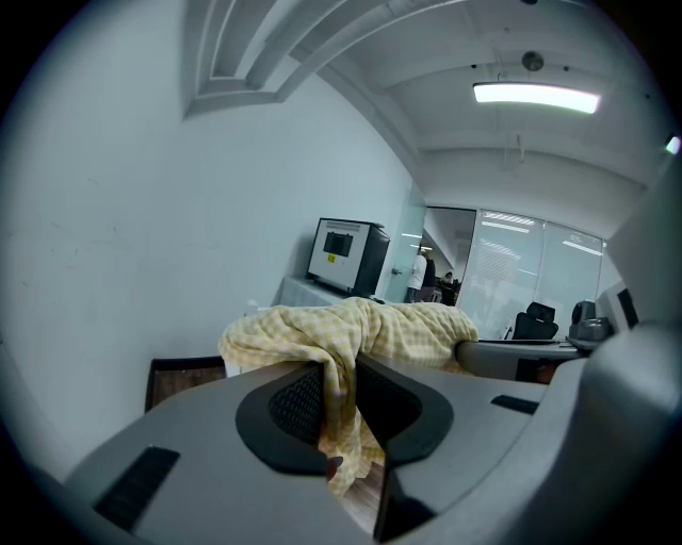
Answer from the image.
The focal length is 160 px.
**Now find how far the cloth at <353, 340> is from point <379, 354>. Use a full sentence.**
A straight line from point <379, 354> to the cloth at <353, 340> would be 0.02 meters long.

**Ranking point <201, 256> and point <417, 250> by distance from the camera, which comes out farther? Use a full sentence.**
Comparing point <417, 250> and point <201, 256>, the more distant object is point <417, 250>.

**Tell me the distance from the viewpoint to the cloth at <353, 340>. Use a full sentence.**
Looking through the camera, the cloth at <353, 340> is about 0.10 meters away.

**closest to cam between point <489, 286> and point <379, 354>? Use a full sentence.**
For point <489, 286> versus point <379, 354>, closer to the camera is point <379, 354>.

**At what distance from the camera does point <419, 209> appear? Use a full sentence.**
The camera sees point <419, 209> at a depth of 2.45 meters.

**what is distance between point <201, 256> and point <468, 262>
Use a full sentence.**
In the real scene, point <201, 256> and point <468, 262> are separated by 3.14 meters, point to point.

